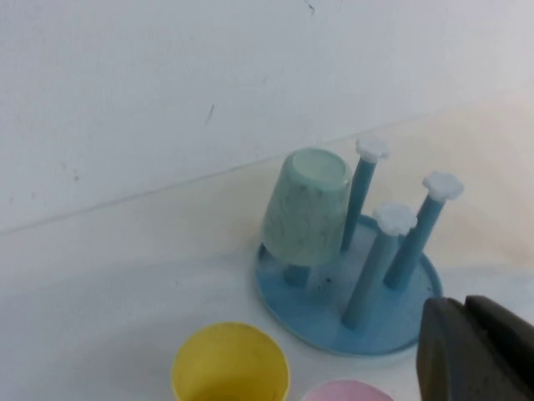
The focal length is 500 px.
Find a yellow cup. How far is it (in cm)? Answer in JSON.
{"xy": [229, 361], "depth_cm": 38.4}
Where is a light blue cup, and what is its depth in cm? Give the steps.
Pixel: (306, 209)
Opposite edges: (296, 265), (317, 148)
Span in the image = √((317 − 296)² + (265 − 148)²) = 119 px
Real span ≈ 10.7 cm
Depth = focal length × real span / span in the image = 500 × 10.7 / 119 = 45.0 cm
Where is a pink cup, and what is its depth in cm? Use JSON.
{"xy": [335, 388], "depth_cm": 34.8}
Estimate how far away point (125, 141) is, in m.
0.538
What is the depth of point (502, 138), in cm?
78.9
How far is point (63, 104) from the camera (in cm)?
47.6
